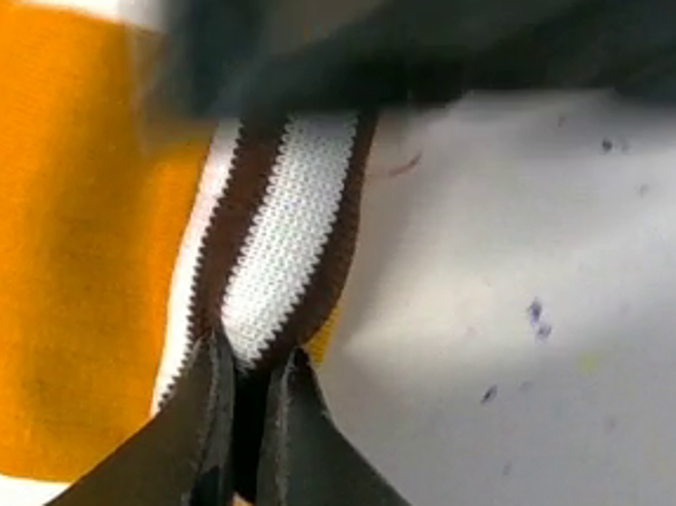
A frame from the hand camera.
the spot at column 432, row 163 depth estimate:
169 millimeters
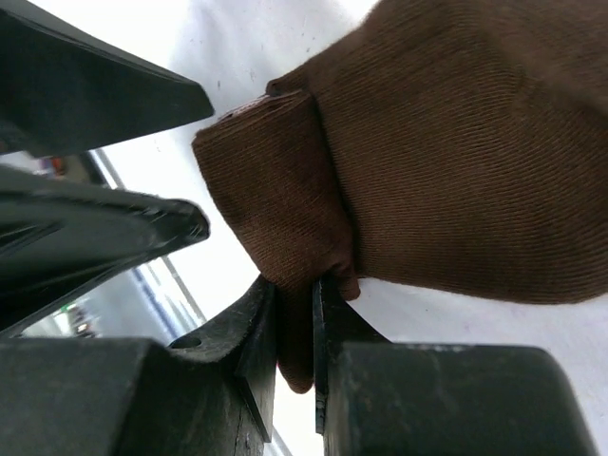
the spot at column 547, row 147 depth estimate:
80 millimeters
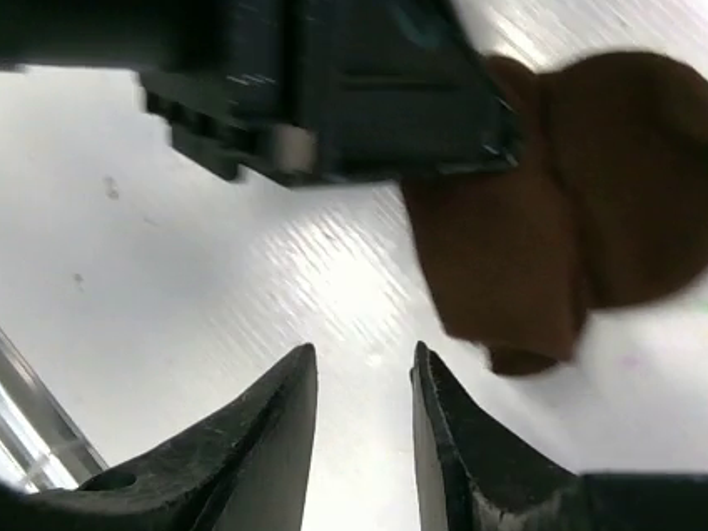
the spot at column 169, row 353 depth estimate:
267 millimeters
